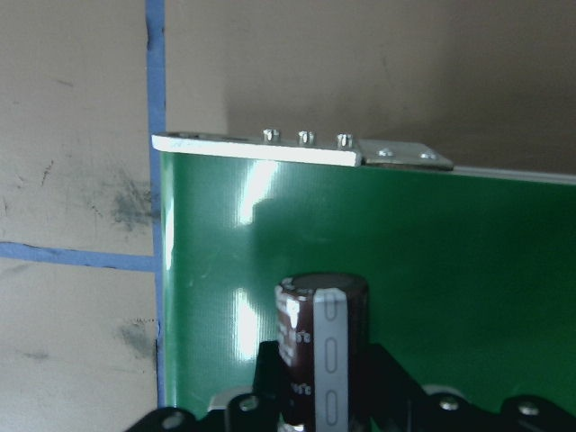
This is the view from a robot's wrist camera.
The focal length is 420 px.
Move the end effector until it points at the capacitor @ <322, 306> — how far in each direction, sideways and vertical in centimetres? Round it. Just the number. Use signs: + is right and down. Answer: (0, -4)
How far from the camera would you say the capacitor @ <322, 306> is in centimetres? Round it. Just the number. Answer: 12
